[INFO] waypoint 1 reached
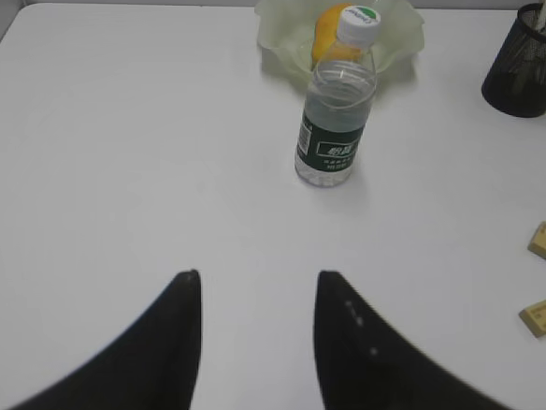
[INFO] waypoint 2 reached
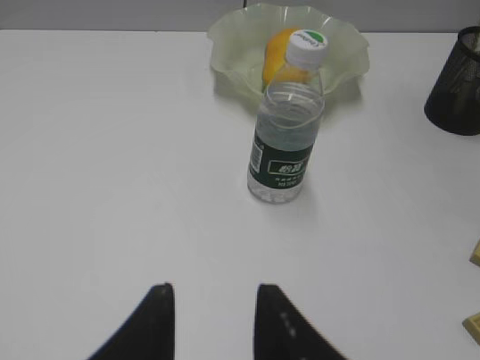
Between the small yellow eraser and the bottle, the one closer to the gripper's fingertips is the bottle.
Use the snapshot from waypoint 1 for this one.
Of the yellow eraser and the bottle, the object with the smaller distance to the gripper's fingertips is the bottle.
